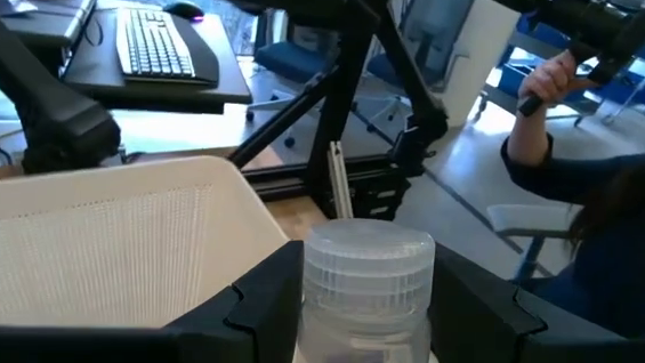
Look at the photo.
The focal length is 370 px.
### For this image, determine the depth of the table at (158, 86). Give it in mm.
Roughly 665 mm.

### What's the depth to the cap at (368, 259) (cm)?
Close to 9.1 cm.

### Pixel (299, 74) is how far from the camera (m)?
1.915 m.

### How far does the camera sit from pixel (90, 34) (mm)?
The depth is 731 mm.

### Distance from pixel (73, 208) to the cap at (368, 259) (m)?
Around 0.259 m.

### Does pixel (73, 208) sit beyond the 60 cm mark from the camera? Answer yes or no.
No

